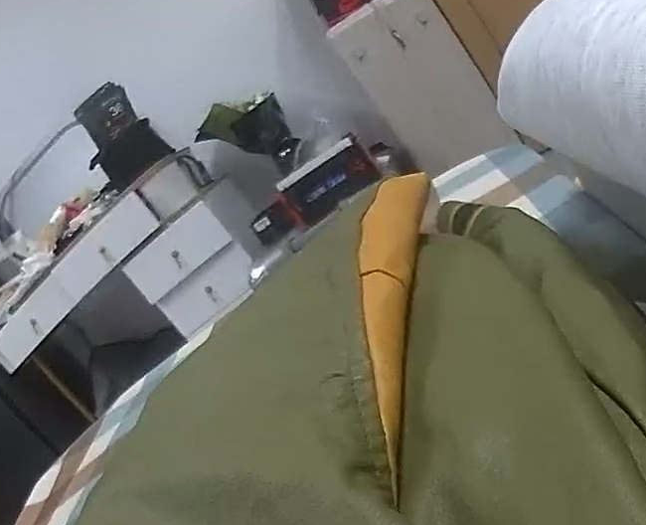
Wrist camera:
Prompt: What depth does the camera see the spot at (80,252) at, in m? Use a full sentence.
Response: In this image, the depth of the spot at (80,252) is roughly 1.72 m.

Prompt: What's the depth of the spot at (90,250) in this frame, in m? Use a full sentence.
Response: The spot at (90,250) appears at a camera distance of 1.72 m.

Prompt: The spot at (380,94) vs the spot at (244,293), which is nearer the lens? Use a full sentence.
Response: Between the spot at (380,94) and the spot at (244,293), the one more in the foreground is the spot at (380,94).

